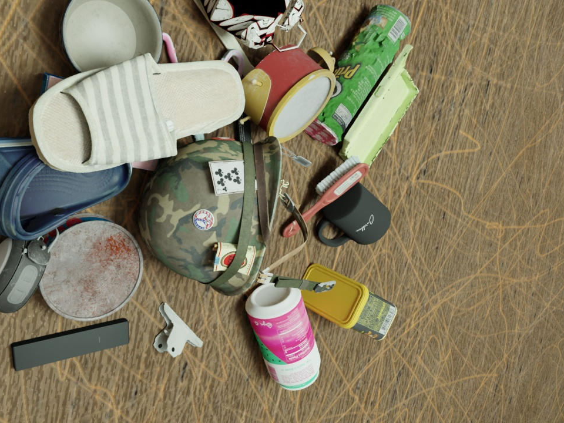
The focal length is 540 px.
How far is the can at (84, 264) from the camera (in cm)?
68.1
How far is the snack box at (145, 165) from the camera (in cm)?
65.3
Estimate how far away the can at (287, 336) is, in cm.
85.6
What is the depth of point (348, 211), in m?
0.851
